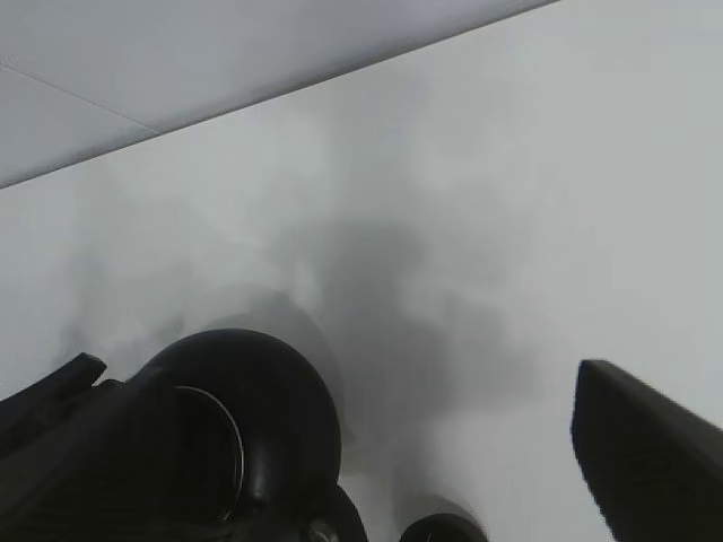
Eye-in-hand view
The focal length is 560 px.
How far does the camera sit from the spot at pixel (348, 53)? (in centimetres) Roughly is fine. Looks like 44 cm.
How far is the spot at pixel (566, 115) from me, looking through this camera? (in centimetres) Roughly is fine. Roughly 35 cm.
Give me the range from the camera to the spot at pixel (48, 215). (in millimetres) About 550 mm.
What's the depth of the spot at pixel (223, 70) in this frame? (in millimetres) 442 mm.
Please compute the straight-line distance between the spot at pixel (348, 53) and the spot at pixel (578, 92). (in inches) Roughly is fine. Just about 7 in.
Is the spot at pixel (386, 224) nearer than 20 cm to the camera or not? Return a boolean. false
